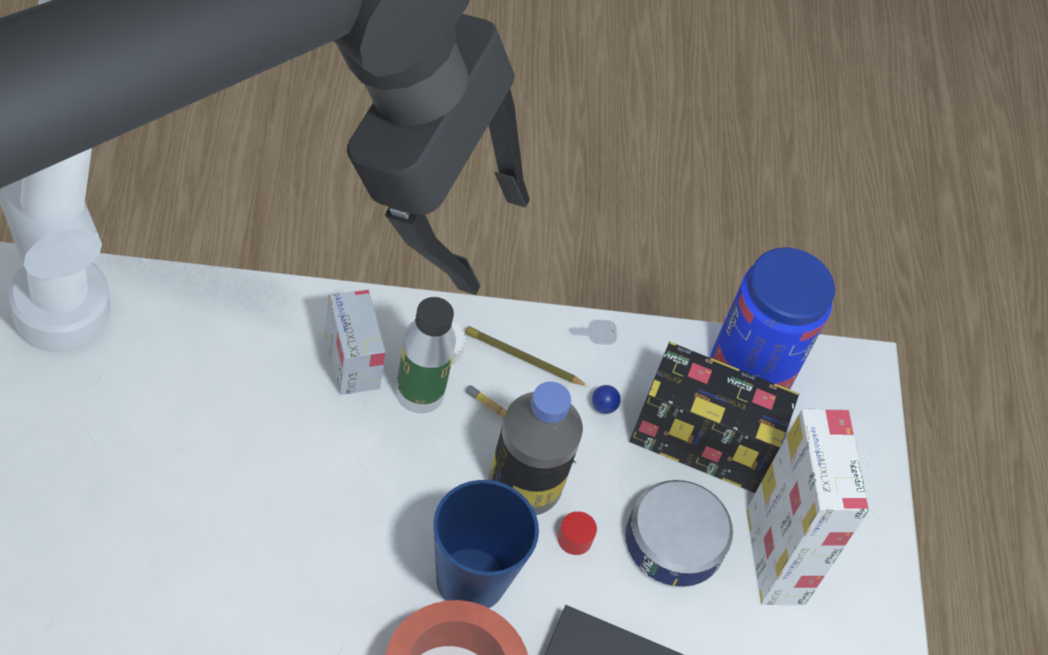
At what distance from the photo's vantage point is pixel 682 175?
260.0cm

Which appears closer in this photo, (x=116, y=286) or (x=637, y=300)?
(x=116, y=286)

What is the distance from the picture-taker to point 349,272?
7.921ft

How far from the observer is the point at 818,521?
4.311 ft

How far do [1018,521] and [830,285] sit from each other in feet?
3.386

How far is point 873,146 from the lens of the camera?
8.823ft

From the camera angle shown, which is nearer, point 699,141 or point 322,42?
point 322,42

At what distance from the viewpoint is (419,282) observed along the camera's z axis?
95.36 inches

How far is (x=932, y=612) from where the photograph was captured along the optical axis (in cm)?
225.7

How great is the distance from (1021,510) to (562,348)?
1.062 metres

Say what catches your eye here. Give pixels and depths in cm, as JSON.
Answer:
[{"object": "box", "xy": [806, 507], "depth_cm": 132.7}]

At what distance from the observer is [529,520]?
1.351 m

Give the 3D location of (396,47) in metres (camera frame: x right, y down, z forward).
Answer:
(-0.068, -0.148, 0.928)

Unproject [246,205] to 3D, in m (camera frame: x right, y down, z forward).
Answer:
(-0.389, -0.170, 2.450)

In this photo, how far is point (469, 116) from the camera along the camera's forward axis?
1.033m

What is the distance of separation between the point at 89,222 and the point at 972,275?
1.569 metres

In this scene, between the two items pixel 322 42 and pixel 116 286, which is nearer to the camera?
pixel 322 42

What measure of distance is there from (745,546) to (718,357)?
17.1 centimetres
